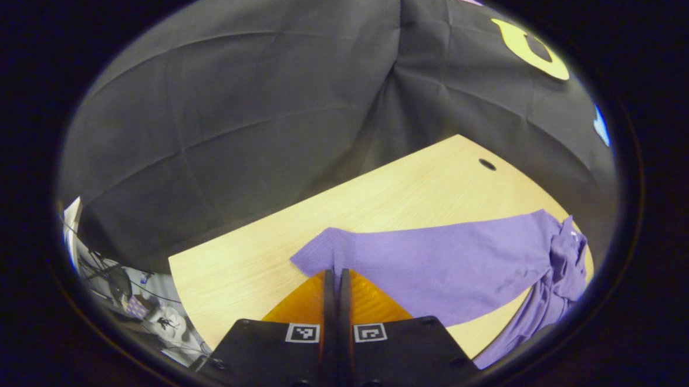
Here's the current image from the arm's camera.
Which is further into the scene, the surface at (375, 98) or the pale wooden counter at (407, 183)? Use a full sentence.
Between the surface at (375, 98) and the pale wooden counter at (407, 183), the greater distance from the camera belongs to the surface at (375, 98).

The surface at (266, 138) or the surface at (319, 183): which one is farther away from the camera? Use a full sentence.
Of the surface at (266, 138) and the surface at (319, 183), the camera is farther from the surface at (319, 183).

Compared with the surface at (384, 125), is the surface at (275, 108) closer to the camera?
yep

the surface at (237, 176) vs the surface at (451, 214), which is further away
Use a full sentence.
Comparing the surface at (451, 214) and the surface at (237, 176), the more distant object is the surface at (237, 176).

